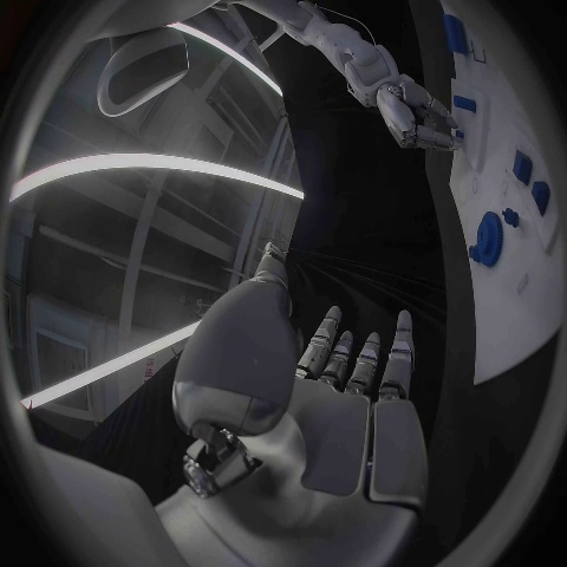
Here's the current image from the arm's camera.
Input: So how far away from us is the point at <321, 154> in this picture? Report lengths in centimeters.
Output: Depth: 126.8 cm.
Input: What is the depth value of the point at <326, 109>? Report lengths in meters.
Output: 0.949 m, roughly.
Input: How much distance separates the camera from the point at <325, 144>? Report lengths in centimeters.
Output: 118.4 cm from the camera.
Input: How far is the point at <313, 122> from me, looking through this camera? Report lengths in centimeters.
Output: 108.1 cm, roughly.
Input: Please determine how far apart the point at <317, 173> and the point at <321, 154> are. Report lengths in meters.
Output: About 0.188 m.
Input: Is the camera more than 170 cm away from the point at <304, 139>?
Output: No
